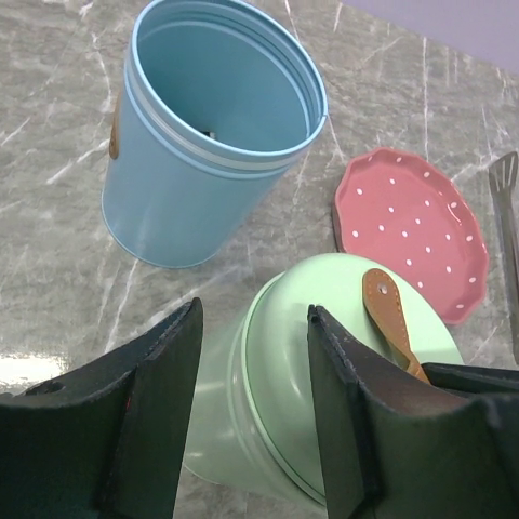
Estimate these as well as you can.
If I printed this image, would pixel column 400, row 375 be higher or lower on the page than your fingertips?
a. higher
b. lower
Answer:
b. lower
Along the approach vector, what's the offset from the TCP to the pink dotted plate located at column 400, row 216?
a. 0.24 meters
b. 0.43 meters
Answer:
a. 0.24 meters
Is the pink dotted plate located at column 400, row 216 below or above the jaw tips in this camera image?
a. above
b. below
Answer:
a. above
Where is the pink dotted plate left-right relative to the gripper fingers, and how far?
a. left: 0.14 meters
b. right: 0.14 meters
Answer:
b. right: 0.14 meters
